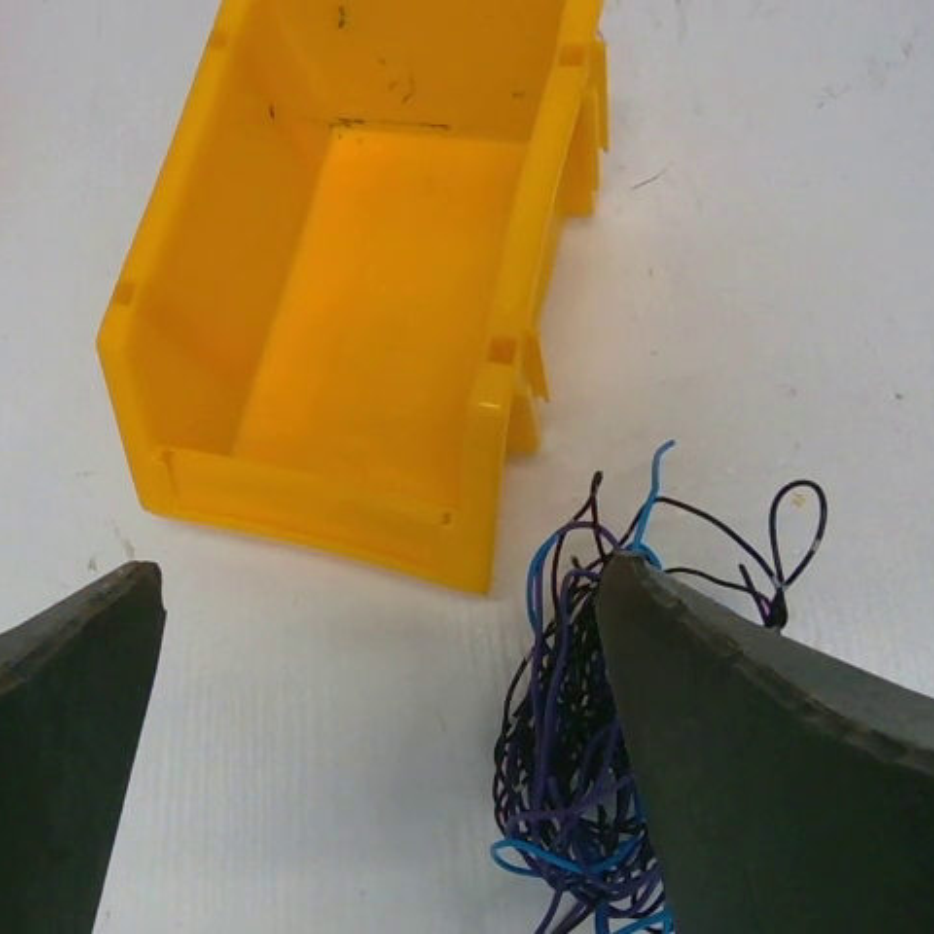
Query: tool tip to the yellow bin at (325, 370), distance please
Answer in inches. A rough figure will do.
Result: 7 inches.
